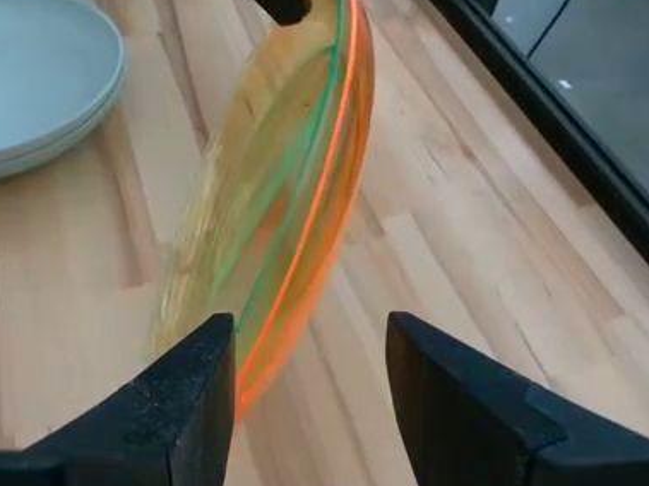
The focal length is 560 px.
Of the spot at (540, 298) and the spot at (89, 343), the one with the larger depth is the spot at (540, 298).
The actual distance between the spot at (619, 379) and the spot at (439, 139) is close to 7.5 inches.
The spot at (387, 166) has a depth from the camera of 15.3 inches.
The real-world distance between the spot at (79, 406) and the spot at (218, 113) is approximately 8.8 inches.
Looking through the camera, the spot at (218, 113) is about 15.5 inches away.
